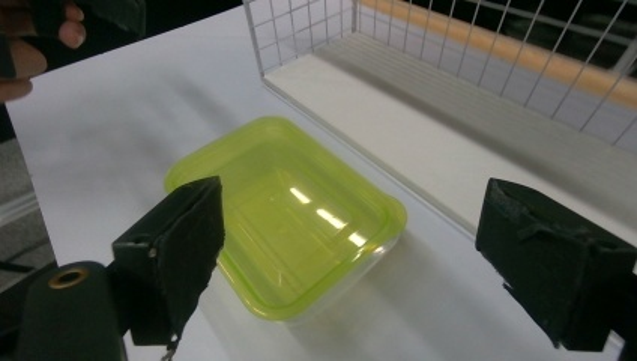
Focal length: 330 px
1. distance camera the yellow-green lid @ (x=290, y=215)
26.9 cm.
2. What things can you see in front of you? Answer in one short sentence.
I can see a lidded plastic container on a white table, a white wire rack, my two dark gripper fingers and part of someone's hand.
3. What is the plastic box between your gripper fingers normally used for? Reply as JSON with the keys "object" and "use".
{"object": "plastic food container", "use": "storing food"}
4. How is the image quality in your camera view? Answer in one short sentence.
The image is a little soft and grainy, with bright light reflections on the shiny plastic.
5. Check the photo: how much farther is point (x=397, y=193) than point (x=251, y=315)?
6.0 cm.
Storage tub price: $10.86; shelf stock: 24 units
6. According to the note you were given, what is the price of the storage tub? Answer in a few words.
$10.86
